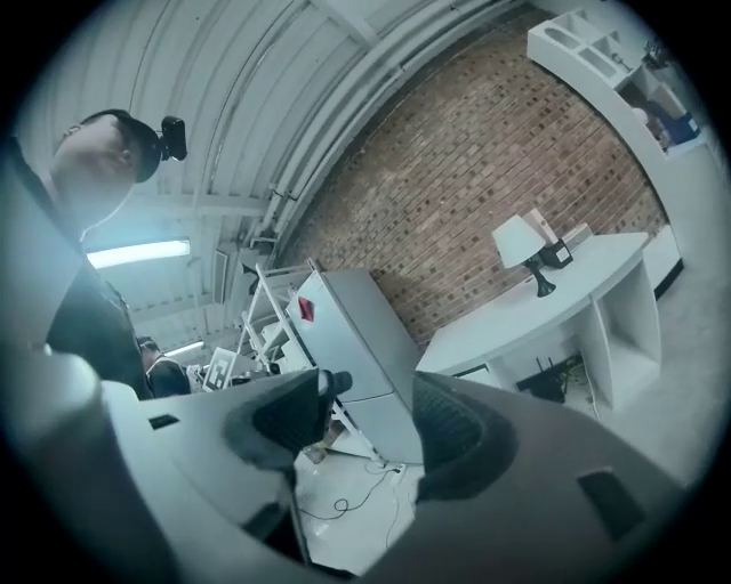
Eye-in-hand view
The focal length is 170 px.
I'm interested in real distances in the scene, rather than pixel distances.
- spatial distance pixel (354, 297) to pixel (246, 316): 1.58 metres
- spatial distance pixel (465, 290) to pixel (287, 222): 1.84 metres
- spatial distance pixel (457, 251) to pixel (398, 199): 0.59 metres
